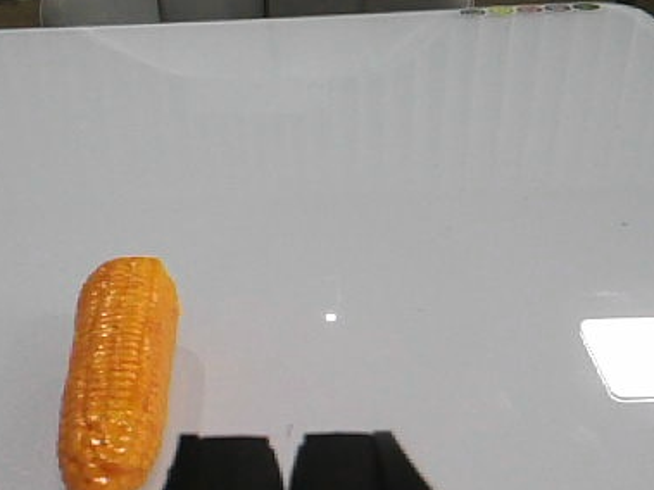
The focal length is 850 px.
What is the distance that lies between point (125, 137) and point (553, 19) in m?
0.45

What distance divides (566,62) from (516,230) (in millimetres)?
294

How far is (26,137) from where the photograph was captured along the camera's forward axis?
61.3 cm

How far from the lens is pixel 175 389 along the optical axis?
372mm

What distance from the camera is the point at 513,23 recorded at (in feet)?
2.72

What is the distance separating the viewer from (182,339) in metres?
0.40

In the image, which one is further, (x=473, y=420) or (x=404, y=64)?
(x=404, y=64)

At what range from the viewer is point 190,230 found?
494 mm

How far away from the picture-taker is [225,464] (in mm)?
105

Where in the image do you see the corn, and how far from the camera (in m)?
[121, 375], 0.318 m

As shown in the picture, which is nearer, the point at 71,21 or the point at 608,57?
the point at 608,57

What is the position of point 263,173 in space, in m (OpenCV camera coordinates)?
(-0.042, -0.047, 0.559)

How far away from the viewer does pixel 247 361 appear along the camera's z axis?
15.29 inches

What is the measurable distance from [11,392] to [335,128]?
0.33m

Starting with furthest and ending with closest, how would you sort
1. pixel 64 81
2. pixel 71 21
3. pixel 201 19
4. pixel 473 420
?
1. pixel 201 19
2. pixel 71 21
3. pixel 64 81
4. pixel 473 420

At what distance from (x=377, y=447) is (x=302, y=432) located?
0.805 ft

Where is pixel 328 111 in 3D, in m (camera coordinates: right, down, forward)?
(0.001, -0.101, 0.648)

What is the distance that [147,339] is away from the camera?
0.34m
